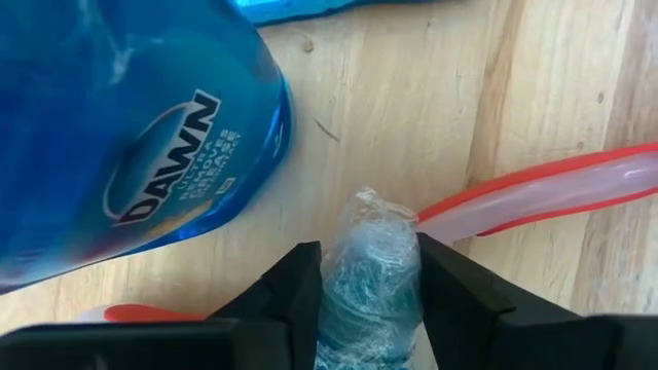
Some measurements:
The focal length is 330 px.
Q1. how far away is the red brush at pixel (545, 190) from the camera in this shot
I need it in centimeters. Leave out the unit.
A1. 10.8

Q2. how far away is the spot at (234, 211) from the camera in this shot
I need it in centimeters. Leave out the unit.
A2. 11.9

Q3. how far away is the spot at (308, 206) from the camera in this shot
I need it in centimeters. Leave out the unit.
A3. 12.9

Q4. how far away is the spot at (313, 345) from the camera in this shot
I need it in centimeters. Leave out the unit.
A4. 8.7

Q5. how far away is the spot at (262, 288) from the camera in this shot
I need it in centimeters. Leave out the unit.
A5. 7.0

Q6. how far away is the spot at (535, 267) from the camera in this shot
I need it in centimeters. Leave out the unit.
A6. 12.4

